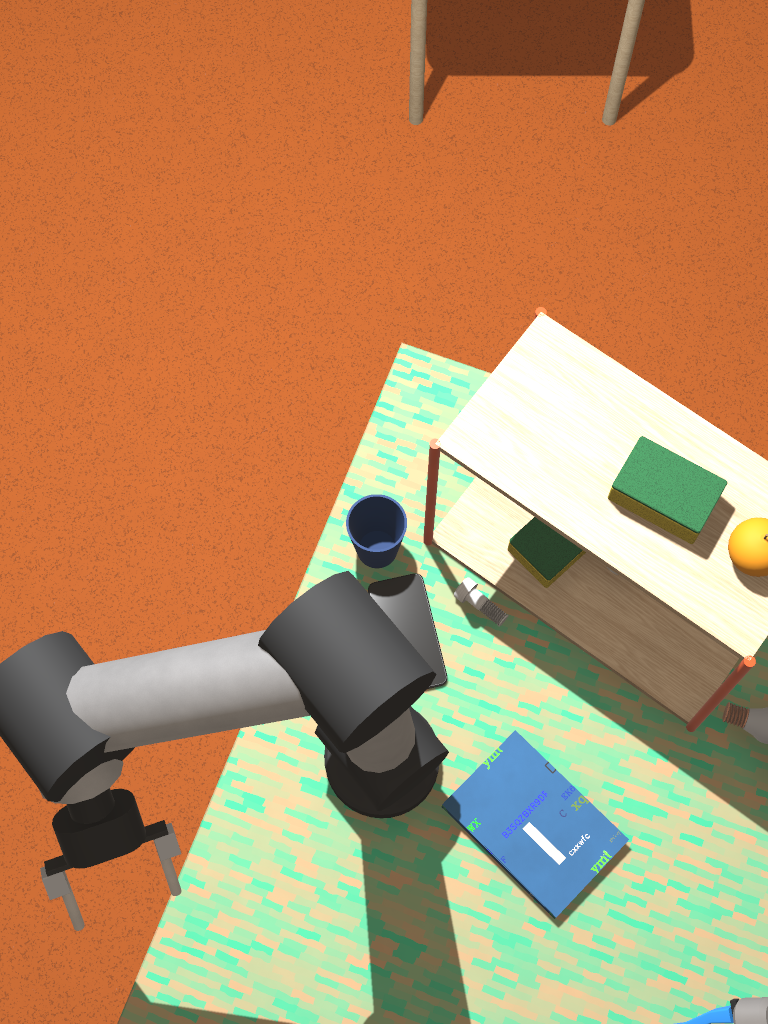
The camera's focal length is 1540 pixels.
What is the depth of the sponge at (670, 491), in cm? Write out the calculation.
Real size ≈ 10.2 cm
Endpoints: (623, 466), (710, 513)
Size in the image = sqrt((710 - 623)^2 + (513 - 466)^2) = 99 px
Distance from the camera = focal length * real size / size in the image = 1540 * 10.2 / 99 = 158.7 cm
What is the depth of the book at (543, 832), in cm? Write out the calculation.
Real size ≈ 18.5 cm
Endpoints: (477, 768), (591, 879)
Size in the image = sqrt((591 - 477)^2 + (879 - 768)^2) = 159 px
Distance from the camera = focal length * real size / size in the image = 1540 * 18.5 / 159 = 179.2 cm
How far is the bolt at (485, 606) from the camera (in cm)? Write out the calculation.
Real size ≈ 7.2 cm
Endpoints: (459, 585), (504, 621)
Size in the image = sqrt((504 - 459)^2 + (621 - 585)^2) = 58 px
Distance from the camera = focal length * real size / size in the image = 1540 * 7.2 / 58 = 191.2 cm
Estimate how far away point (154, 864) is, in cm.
253.8
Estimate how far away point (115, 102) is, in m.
3.041
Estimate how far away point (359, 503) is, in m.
1.886
